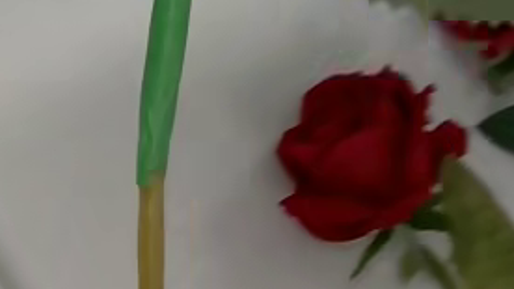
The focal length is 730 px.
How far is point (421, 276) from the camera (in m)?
0.39
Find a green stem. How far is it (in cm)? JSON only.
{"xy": [431, 263], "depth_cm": 38.8}
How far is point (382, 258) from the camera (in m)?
0.38
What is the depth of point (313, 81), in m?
0.38
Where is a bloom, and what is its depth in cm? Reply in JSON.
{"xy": [356, 155], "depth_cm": 32.3}
